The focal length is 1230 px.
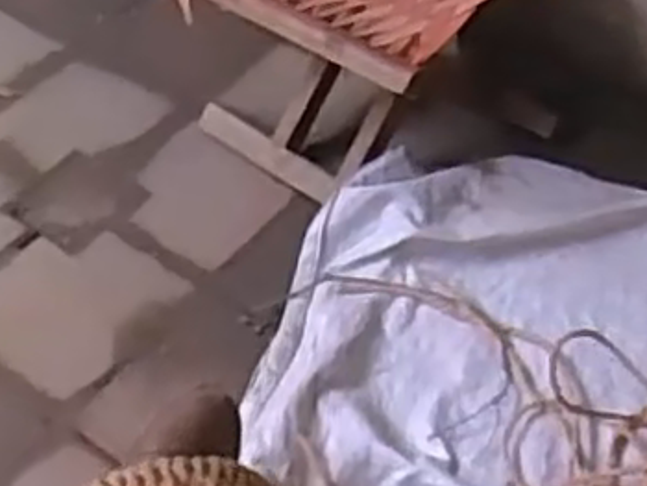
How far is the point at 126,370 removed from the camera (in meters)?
1.190

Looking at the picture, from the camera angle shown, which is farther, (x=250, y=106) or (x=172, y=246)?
(x=250, y=106)

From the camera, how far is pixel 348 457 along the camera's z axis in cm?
106.5

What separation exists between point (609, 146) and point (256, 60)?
437mm

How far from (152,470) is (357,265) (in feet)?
2.582

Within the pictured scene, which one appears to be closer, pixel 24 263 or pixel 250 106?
pixel 24 263

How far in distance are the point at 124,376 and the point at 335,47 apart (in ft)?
1.221

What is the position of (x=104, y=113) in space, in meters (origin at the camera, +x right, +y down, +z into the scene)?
(-0.267, -0.157, 1.483)

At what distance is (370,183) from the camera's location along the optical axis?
1.277 meters

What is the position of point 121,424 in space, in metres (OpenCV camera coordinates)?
(-0.185, 0.164, 1.136)

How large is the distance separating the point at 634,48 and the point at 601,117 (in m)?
0.097

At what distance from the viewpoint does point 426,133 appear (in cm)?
147.1

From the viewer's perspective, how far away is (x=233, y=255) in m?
1.301

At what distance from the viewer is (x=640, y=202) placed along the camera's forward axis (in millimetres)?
1271

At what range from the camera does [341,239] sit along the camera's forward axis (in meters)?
1.254

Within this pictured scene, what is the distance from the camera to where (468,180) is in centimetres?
128.2

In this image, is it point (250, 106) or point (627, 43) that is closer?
point (627, 43)

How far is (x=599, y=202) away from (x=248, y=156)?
0.387 metres

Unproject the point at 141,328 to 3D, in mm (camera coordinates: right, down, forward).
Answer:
(-181, 84, 1228)

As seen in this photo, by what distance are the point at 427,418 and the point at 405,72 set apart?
312 mm

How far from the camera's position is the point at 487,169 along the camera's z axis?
4.271 ft
